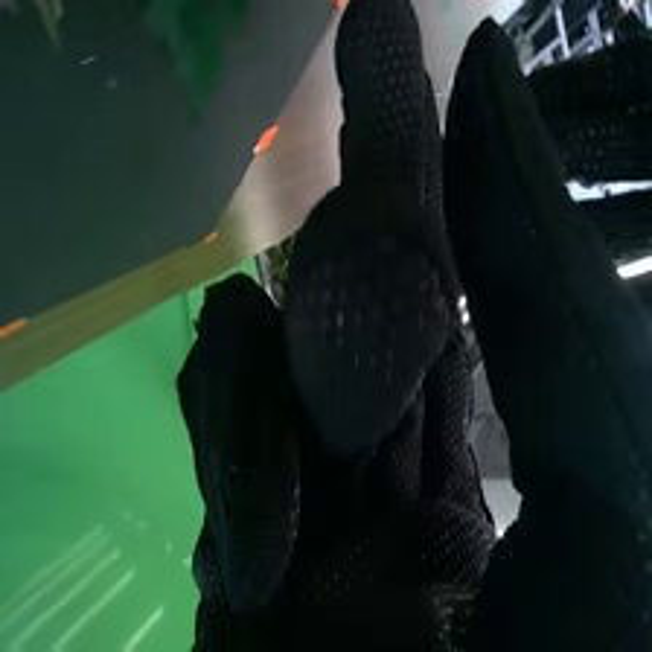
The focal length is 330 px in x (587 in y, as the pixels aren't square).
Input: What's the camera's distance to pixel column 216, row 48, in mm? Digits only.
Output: 138
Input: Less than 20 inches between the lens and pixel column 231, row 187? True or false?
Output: true
